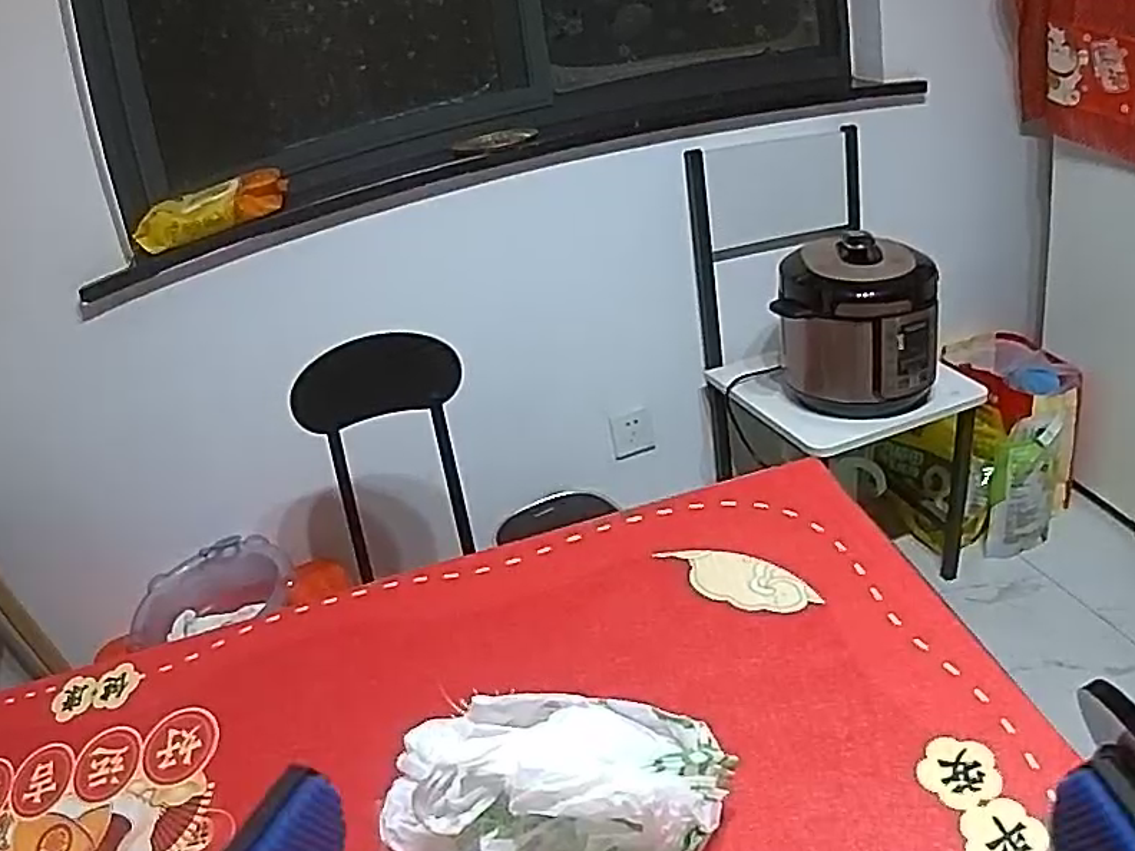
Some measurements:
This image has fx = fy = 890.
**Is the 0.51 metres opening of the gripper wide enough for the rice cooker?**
yep

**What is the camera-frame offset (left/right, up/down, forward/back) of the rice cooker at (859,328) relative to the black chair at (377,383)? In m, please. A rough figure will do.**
0.69 right; 0.12 up; 0.22 forward

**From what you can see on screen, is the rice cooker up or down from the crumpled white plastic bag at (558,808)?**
up

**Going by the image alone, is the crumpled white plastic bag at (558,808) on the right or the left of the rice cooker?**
left

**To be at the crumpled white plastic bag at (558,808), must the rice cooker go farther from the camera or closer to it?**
closer

